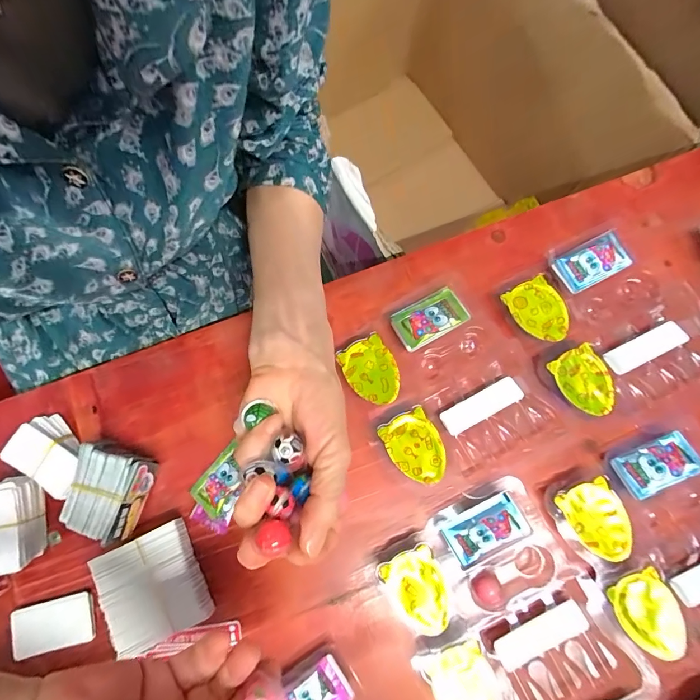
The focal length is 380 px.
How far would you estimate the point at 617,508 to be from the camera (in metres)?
0.273

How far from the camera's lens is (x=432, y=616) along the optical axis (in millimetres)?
253

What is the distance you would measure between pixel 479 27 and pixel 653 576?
817 millimetres

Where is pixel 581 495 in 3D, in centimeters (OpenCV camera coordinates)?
(16.7, 10.6, 27.8)

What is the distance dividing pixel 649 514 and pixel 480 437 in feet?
0.431

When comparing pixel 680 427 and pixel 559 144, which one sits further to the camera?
pixel 559 144

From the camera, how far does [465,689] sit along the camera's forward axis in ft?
0.808

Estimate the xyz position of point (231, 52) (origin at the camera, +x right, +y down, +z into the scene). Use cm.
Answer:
(-5.8, -14.3, 18.4)

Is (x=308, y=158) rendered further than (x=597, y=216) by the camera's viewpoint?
No

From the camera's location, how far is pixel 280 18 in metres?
0.192

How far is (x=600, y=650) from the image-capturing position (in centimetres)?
26.2

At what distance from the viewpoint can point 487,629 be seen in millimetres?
260

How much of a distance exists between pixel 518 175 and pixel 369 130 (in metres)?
0.383

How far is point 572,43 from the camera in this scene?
553mm

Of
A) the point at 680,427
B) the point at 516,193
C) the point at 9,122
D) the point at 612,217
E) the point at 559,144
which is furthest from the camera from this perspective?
the point at 516,193

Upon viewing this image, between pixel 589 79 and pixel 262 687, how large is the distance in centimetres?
73.9

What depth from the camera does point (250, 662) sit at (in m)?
0.176

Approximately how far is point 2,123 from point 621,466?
0.410 m

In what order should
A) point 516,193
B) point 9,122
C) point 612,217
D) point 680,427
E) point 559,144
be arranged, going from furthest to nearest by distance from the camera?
1. point 516,193
2. point 559,144
3. point 612,217
4. point 680,427
5. point 9,122

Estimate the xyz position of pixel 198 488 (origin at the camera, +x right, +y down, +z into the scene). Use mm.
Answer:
(-117, 107, 284)

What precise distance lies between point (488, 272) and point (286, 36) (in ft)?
0.704

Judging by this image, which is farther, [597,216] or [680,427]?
[597,216]

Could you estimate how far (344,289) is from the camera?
0.336 m
